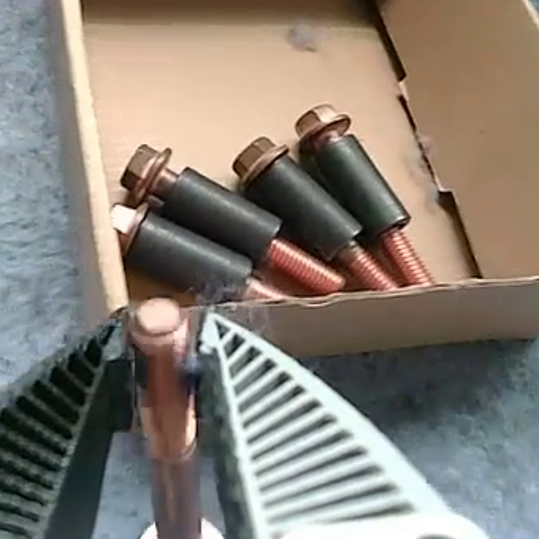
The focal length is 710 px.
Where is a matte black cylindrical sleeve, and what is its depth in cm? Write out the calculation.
Pixel: (198, 205)
Endpoints: (169, 188), (270, 242)
Span in pixels = √((270 - 169)² + (242 - 188)²) = 115 px
True span ≈ 3.4 cm
Distance from the camera = focal length · true span / span in pixels = 710 · 3.4 / 115 = 21.0 cm
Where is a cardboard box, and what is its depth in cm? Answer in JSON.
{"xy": [221, 0], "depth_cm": 27.8}
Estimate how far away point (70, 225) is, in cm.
22.1
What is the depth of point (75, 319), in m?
0.207
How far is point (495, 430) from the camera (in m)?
0.215
